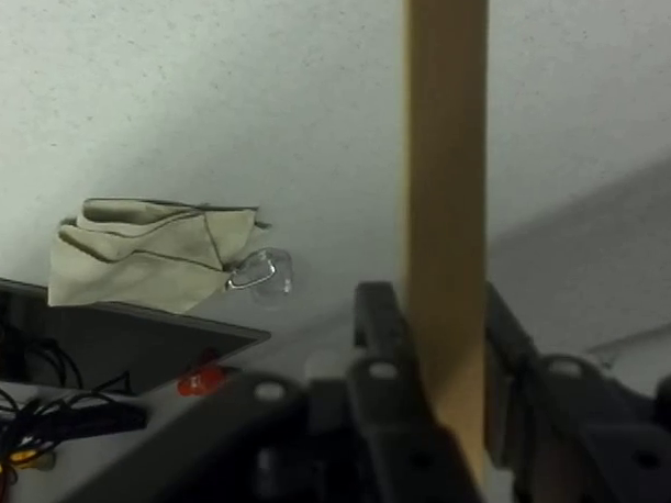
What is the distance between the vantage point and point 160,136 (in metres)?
0.513

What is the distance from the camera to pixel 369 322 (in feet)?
0.498

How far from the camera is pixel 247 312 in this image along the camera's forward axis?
2.643 ft

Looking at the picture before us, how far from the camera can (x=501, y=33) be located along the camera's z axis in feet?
1.475

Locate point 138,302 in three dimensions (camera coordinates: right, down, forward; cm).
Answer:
(-17.6, 4.5, 70.7)

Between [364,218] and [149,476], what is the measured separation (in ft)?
1.775

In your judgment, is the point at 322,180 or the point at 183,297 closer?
the point at 322,180

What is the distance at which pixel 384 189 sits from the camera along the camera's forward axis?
59.7 cm

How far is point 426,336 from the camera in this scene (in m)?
0.140

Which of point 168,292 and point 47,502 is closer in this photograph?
point 168,292

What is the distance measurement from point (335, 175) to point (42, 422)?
0.716 metres

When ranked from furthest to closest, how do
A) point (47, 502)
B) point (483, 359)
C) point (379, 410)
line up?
point (47, 502) → point (483, 359) → point (379, 410)

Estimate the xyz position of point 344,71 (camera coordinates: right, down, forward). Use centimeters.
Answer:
(0.5, -10.5, 47.1)

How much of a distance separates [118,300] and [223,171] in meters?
0.208

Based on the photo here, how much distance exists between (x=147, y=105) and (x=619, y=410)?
41.0 centimetres

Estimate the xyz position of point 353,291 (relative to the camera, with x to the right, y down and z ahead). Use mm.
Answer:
(15, 38, 770)

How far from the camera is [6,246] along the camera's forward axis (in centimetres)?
63.5

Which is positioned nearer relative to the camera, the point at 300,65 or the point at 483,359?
the point at 483,359

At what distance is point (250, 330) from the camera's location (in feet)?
2.808

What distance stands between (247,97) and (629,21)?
0.218 meters

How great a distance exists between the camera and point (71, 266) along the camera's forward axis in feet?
2.026

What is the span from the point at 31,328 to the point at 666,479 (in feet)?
2.584

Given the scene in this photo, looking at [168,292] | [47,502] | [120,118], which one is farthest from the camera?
[47,502]
